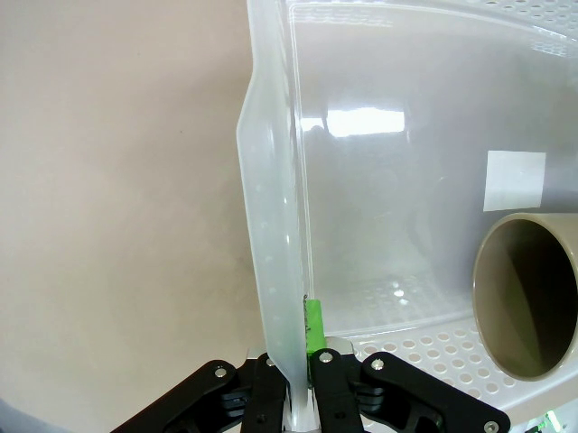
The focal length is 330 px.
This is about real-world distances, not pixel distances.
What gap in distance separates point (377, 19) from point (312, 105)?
0.06m

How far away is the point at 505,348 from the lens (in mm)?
155

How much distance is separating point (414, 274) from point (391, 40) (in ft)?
0.47

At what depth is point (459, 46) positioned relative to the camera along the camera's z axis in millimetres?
151

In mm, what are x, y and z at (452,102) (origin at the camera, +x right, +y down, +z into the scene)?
(94, -68, 162)

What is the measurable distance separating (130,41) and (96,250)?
13.2 cm

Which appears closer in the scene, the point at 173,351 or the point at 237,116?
the point at 237,116

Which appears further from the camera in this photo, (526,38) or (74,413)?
(74,413)

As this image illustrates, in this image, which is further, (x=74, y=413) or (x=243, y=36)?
(x=74, y=413)

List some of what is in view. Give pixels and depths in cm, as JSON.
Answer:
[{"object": "wall", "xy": [272, 226], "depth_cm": 8.9}]

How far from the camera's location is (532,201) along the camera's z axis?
18.3cm

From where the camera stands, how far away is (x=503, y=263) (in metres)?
0.18

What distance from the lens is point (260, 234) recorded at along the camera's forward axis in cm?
8.9

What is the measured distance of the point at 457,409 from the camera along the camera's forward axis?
0.07 meters

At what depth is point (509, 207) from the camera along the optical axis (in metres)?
0.18

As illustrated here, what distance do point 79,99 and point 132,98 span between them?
0.04m

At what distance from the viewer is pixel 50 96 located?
158 mm

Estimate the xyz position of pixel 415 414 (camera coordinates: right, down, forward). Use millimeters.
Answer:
(39, 58, 82)
